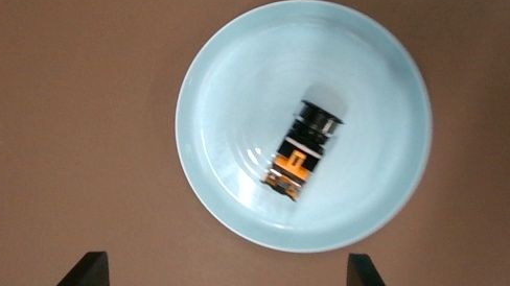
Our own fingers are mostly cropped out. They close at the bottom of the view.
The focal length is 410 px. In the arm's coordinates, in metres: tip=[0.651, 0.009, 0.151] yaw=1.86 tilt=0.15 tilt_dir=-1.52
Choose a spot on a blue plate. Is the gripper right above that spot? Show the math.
Blue plate: pixel (288, 51)
Going straight down, the gripper lands at: (269, 192)
Error right in the picture: about 0.017 m
Error up in the picture: about 0.108 m
Picture right, in the arm's axes = (cos(yaw), sin(yaw)) = (cos(1.86), sin(1.86)) = (-0.285, 0.958)
Picture up, in the arm's axes = (-sin(yaw), cos(yaw)) = (-0.958, -0.285)
Move = error right * picture right + error up * picture up = 0.017 * (-0.285, 0.958) + 0.108 * (-0.958, -0.285) = (-0.108, -0.014) m
Goal = tip + move = (0.651, 0.009) + (-0.108, -0.014) = (0.543, -0.005) m
Distance to move = sqrt((-0.108)^2 + (-0.014)^2) = 0.109 m
Lined up (within 0.02 m)? 0.109 >= 0.02, so no
